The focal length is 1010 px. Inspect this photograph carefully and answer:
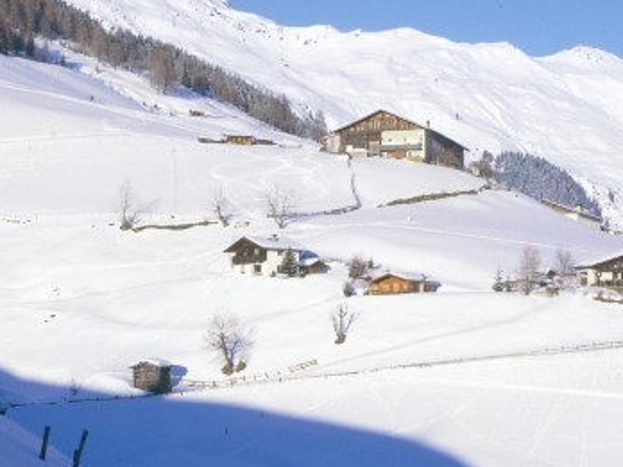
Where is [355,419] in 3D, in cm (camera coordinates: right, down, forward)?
(246, 1049, 5621)

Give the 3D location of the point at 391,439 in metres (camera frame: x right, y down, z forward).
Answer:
(4.17, 10.81, 52.36)

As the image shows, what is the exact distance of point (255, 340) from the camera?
7903 cm

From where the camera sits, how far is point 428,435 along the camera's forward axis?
52.8m

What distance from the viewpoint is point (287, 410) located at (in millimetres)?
59306

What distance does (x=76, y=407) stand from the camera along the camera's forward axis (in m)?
64.7

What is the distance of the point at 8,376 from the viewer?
73887 mm

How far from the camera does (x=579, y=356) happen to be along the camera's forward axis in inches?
2559

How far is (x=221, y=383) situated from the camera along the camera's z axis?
227 feet

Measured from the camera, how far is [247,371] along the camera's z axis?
7317cm

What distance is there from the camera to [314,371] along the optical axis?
70.1 meters
